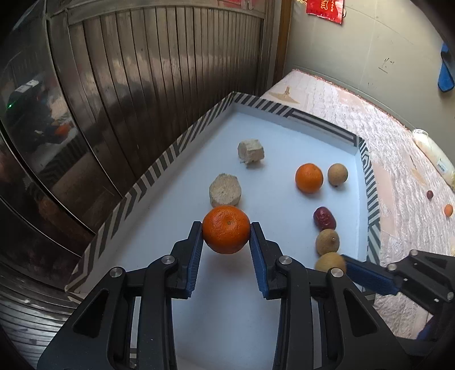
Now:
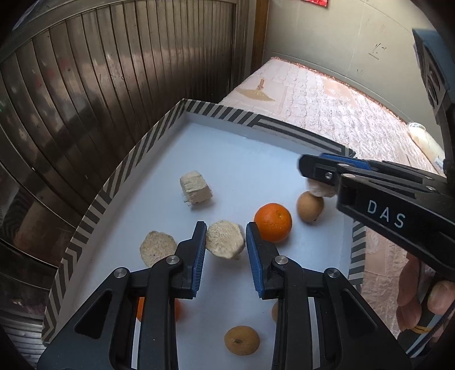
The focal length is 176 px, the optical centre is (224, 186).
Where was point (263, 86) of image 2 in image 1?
[289, 92]
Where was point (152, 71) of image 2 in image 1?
[200, 69]
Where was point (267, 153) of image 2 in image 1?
[298, 138]
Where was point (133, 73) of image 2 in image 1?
[187, 67]
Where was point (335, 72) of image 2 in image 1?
[348, 85]
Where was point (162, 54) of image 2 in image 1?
[208, 56]
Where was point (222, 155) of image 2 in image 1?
[265, 135]
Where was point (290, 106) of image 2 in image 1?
[312, 109]
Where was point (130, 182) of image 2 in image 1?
[193, 145]
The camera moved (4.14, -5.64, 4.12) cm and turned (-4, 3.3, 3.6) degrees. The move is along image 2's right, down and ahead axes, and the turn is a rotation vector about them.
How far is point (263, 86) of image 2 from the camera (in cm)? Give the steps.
Same point in image 1: (289, 92)
Lens distortion: too large to triangulate
Depth ≈ 30.7 cm
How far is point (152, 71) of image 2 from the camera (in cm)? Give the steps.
Same point in image 1: (200, 69)
Lens distortion: too large to triangulate
Depth ≈ 23.0 cm
